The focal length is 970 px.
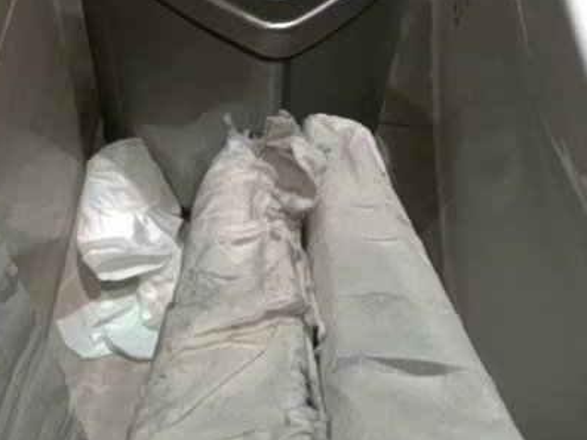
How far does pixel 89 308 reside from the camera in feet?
2.733

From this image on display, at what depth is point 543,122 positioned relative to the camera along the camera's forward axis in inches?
19.59

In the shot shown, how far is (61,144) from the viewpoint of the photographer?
819 millimetres

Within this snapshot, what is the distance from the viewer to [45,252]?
0.803 m

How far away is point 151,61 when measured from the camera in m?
0.739

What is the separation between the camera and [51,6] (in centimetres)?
73.7

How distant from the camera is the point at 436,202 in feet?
2.928

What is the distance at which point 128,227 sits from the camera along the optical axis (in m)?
0.854

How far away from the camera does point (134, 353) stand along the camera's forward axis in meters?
0.823
